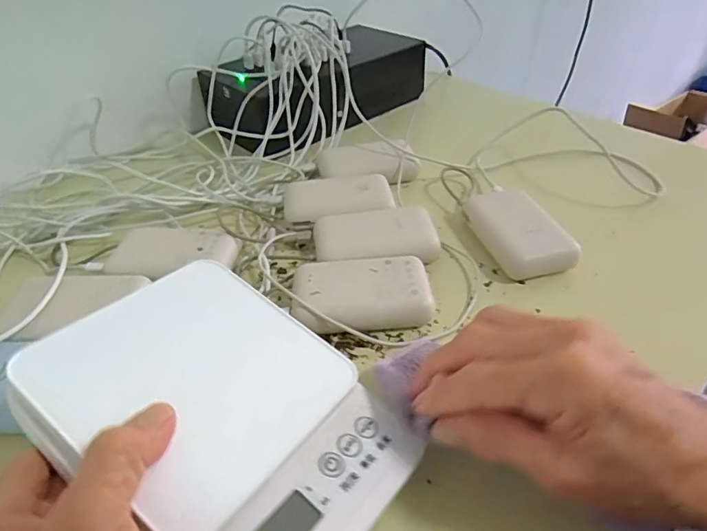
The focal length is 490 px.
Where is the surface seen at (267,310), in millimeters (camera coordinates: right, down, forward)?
(-50, 26, 283)

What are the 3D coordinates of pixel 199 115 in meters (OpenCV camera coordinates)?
(-0.201, -0.196, 0.641)

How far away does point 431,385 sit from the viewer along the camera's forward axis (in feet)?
0.80

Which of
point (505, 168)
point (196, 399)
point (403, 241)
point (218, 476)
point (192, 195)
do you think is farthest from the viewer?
point (505, 168)

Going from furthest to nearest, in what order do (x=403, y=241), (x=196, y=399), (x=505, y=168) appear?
1. (x=505, y=168)
2. (x=403, y=241)
3. (x=196, y=399)

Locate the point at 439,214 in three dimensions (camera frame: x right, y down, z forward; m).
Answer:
(0.083, -0.049, 0.472)

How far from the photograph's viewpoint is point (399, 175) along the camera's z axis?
1.676 feet

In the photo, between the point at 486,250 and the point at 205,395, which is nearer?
the point at 205,395

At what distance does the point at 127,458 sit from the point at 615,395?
0.623ft

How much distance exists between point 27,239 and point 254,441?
363 mm

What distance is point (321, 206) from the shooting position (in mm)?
451

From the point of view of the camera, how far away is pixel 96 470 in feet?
0.58

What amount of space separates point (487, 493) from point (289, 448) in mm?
119

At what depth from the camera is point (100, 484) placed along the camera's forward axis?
17.5 centimetres

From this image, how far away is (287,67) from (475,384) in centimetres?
44.5

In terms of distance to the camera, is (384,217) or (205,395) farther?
(384,217)

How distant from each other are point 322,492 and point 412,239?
8.92 inches

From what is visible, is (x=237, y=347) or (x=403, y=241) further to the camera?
(x=403, y=241)

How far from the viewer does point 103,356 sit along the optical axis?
0.23 metres

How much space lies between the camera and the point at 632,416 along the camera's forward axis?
190 mm

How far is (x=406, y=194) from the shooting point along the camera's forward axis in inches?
19.91

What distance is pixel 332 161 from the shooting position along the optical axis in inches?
21.05
